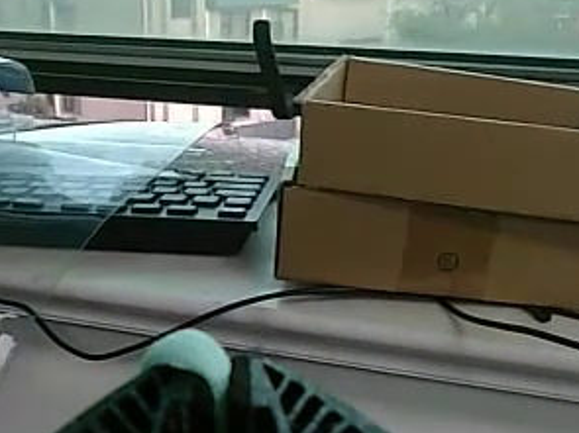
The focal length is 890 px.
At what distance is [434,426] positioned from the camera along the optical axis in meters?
0.395

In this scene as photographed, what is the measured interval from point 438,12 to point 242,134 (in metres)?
0.200

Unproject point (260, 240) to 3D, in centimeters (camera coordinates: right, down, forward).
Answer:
(-1.5, 1.2, 44.2)

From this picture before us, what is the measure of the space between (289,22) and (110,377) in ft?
1.204

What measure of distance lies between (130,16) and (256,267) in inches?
14.85

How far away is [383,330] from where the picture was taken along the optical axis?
371 millimetres

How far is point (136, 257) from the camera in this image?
43.0 cm

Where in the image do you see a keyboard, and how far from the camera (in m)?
(71,200), 0.446 m

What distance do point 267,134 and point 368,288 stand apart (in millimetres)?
204

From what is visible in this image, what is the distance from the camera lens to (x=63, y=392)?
16.98 inches

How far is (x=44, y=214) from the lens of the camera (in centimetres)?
43.3

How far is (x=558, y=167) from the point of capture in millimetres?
353

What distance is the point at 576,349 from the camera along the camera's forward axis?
359mm

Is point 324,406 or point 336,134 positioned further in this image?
point 336,134

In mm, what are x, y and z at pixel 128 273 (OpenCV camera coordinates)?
(-75, 27, 414)

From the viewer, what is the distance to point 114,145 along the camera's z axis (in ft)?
1.685

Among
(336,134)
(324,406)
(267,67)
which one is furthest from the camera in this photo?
(267,67)

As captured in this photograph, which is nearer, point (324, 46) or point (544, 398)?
point (544, 398)
